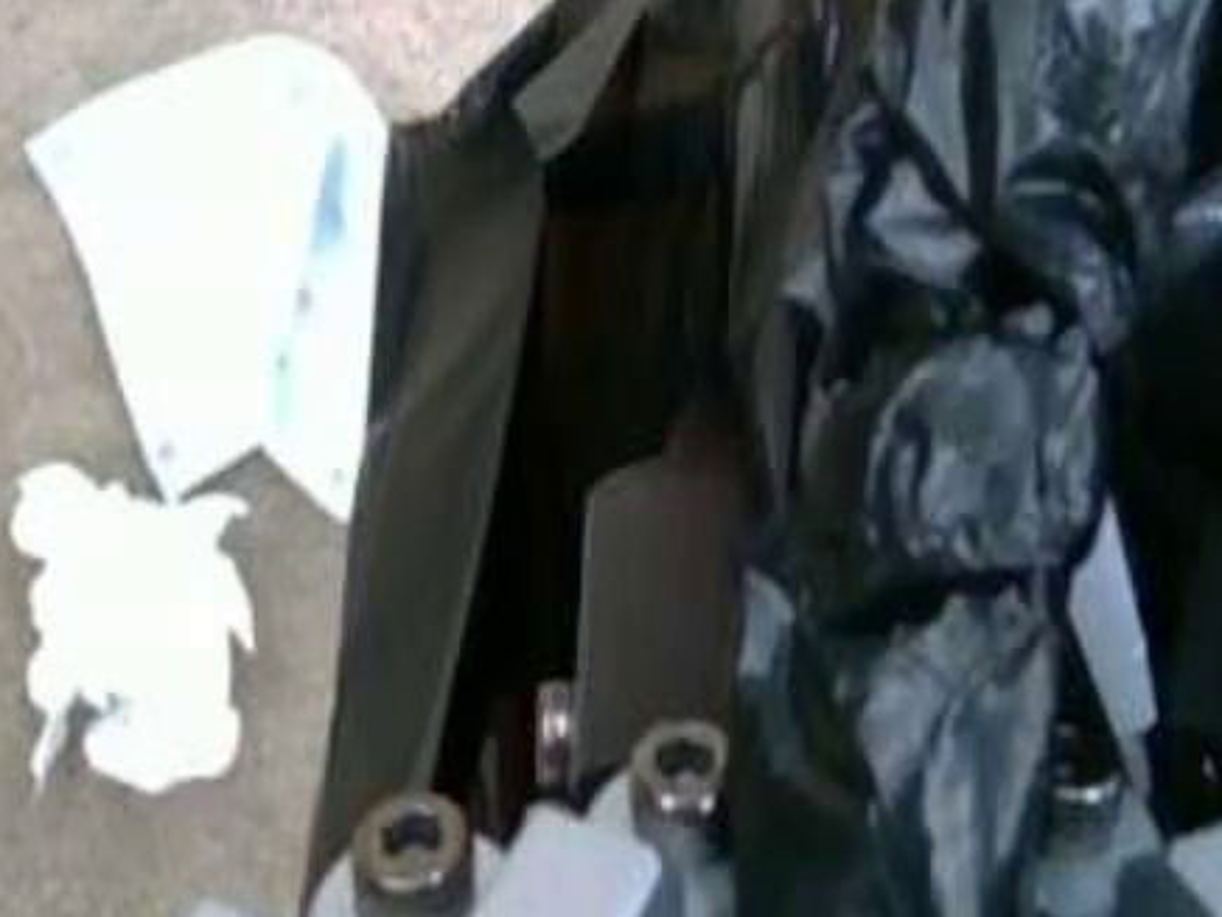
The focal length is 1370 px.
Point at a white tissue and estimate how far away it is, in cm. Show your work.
Location: (144, 595)
Edges: (38, 632), (250, 618)
Apparent size = √((250 - 38)² + (632 - 618)²) = 212 px
Physical size ≈ 5.6 cm
Distance = focal length × physical size / apparent size = 1370 × 5.6 / 212 = 36.2 cm
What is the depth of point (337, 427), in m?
0.422
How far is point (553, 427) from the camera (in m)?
0.151
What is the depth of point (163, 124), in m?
0.399
